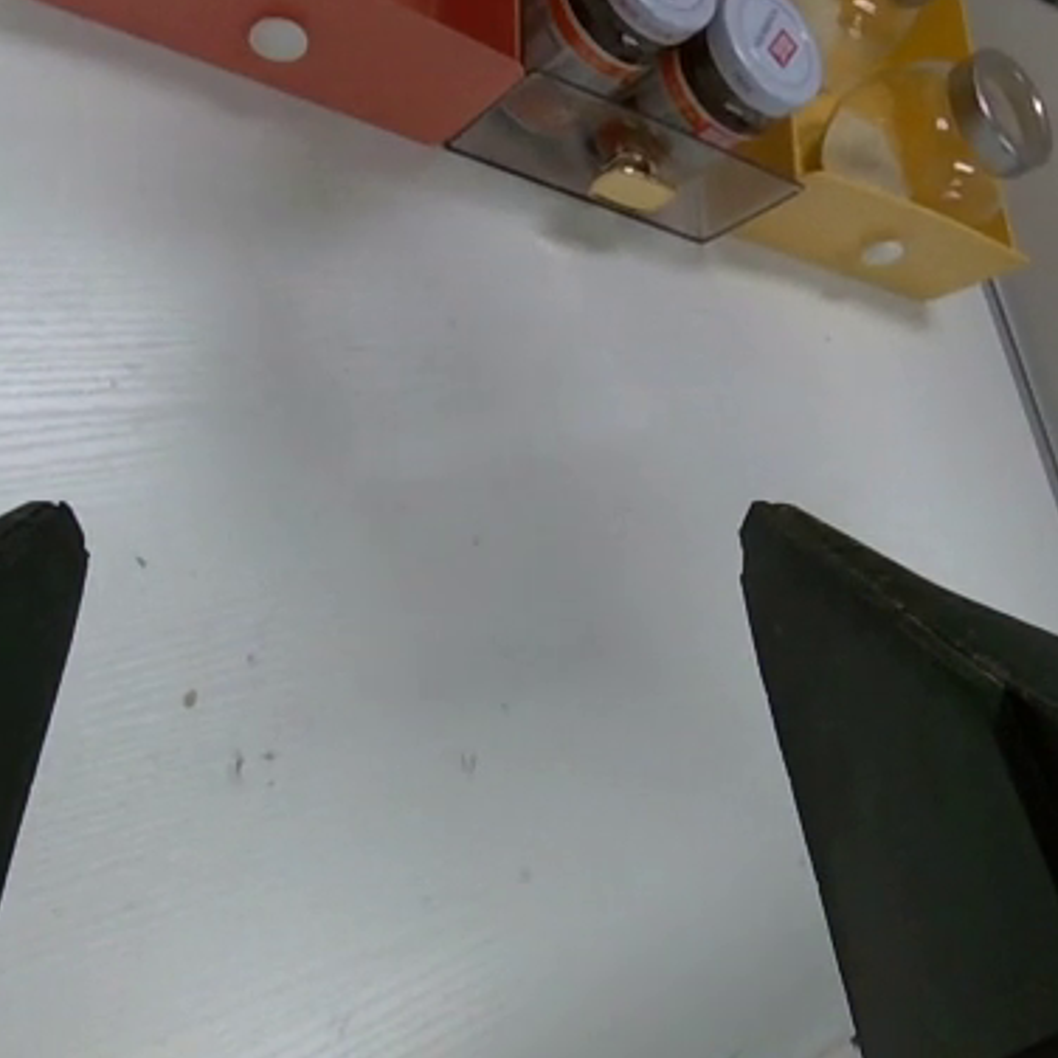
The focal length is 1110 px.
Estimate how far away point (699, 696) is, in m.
0.471
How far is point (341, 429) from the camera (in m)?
0.413
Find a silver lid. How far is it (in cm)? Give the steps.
Position in the image: (997, 105)
Endpoints: (972, 56), (1028, 169)
Span in pixels = √((1028 - 972)² + (169 - 56)²) = 126 px
Actual span ≈ 6.5 cm
Distance = focal length × actual span / span in pixels = 1110 × 6.5 / 126 = 57.3 cm
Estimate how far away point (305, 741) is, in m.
0.369
